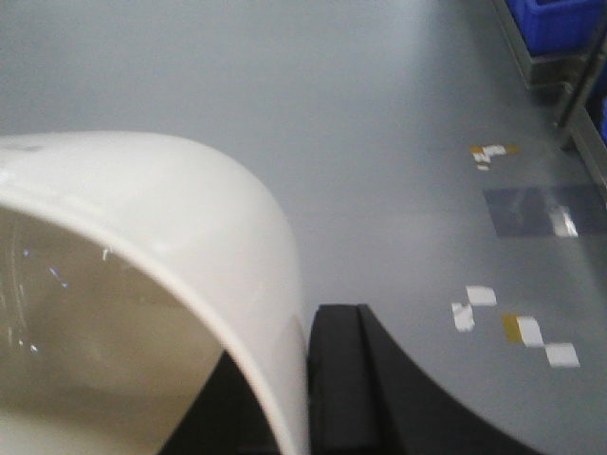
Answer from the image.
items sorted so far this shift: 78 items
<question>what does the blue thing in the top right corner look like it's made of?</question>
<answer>probably plastic</answer>
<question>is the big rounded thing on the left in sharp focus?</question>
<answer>no, it's a bit blurry</answer>
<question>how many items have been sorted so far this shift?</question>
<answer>78 items have been sorted so far this shift.</answer>
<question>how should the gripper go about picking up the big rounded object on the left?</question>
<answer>grip it gently by the rim and keep it steady so it doesn't slip.</answer>
<question>Tell me the distance from the camera to the spot seen at (142, 245). Use feet.</question>
<answer>0.3 ft</answer>
